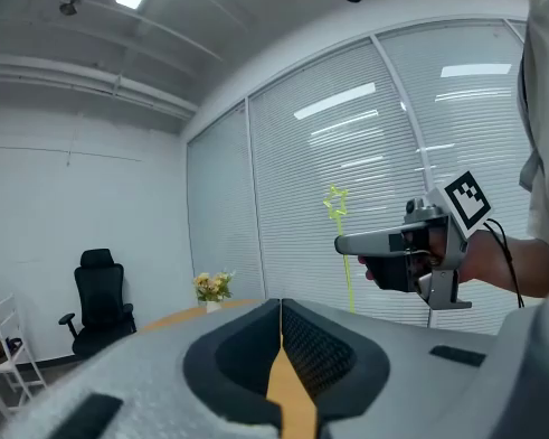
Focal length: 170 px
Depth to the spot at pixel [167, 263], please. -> approx. 5.9 ft
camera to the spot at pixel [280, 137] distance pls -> approx. 3.8 ft
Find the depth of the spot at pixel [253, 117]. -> approx. 4.3 ft
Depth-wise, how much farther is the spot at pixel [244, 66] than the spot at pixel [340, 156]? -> approx. 1.5 ft
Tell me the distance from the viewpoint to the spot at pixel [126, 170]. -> approx. 5.2 ft
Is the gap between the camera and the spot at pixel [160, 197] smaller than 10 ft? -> yes
